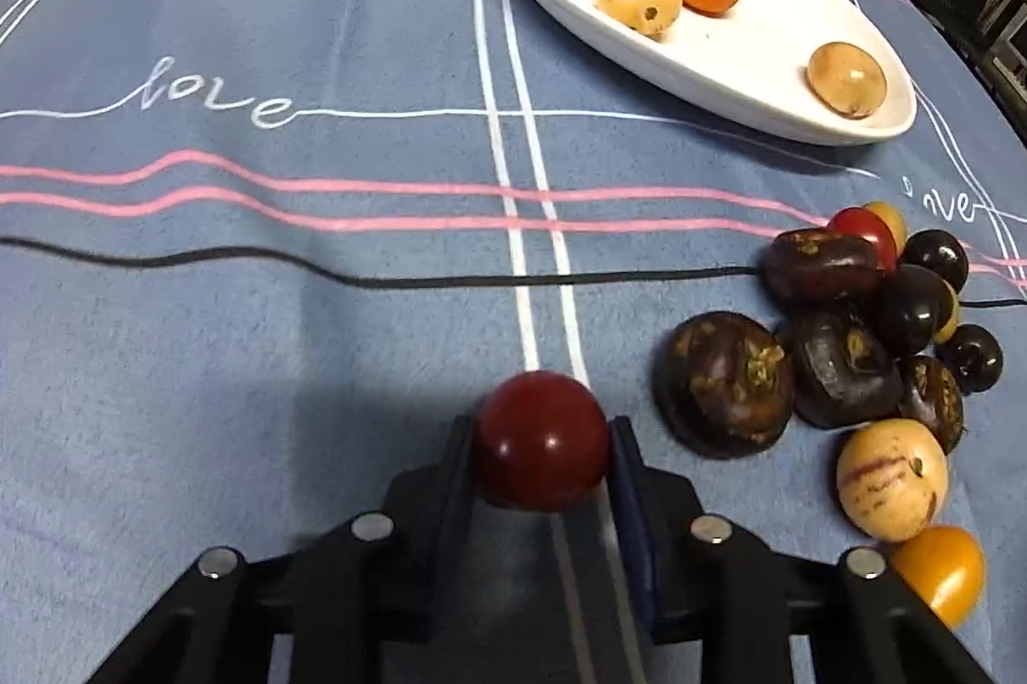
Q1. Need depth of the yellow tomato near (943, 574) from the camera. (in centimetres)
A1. Somewhere near 10.2 cm.

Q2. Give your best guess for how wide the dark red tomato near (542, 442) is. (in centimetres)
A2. Somewhere near 3.0 cm.

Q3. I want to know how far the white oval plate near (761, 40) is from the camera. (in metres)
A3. Roughly 0.258 m.

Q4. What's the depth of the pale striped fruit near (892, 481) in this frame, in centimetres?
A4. That's 11.9 cm.

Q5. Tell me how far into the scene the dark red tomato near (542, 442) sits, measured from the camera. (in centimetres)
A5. 10.5 cm.

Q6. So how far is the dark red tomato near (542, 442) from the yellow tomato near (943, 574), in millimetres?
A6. I'd say 129 mm.

